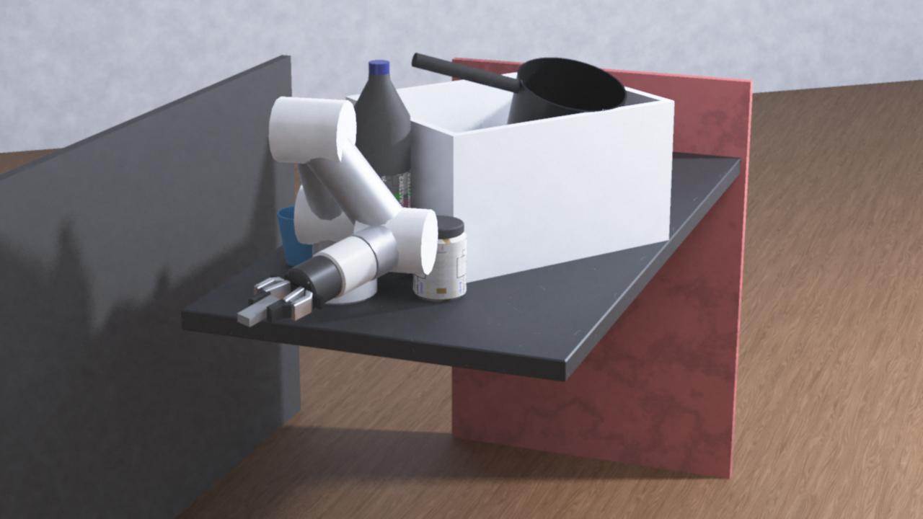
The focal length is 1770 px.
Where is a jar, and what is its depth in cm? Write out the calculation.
Location: (445, 264)
Edge pixels: (440, 215), (440, 301)
Span in the image = 301 - 215 = 86 px
Physical span ≈ 12.0 cm
Depth = focal length · physical span / span in the image = 1770 · 12.0 / 86 = 247.0 cm
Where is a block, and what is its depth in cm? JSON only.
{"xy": [256, 311], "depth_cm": 218.2}
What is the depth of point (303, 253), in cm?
261.2
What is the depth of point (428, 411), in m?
3.739
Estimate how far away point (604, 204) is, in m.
2.662
